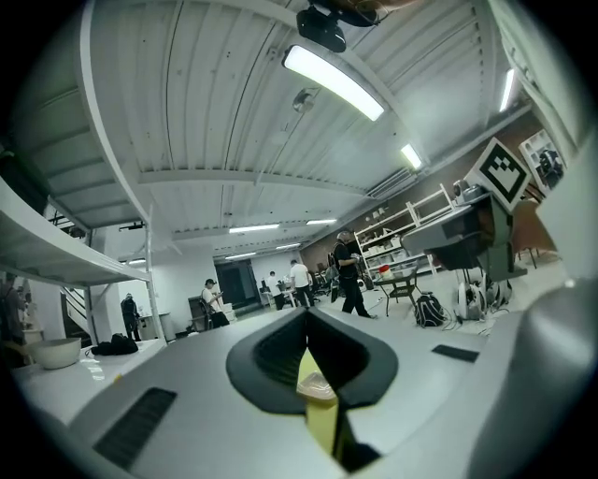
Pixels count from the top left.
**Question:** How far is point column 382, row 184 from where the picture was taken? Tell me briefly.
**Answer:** That's 341 centimetres.

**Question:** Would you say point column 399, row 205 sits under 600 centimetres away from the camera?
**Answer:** Yes.

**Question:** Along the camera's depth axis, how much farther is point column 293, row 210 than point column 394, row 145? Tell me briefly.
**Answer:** 173 centimetres.

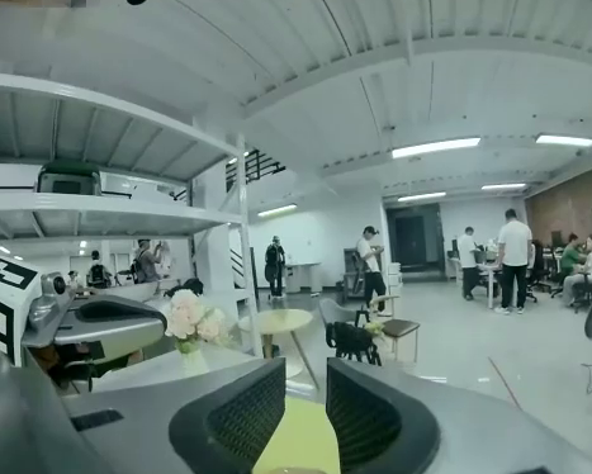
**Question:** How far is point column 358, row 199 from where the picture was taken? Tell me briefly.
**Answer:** That's 458 centimetres.

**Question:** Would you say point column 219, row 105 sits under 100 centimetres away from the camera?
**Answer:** No.

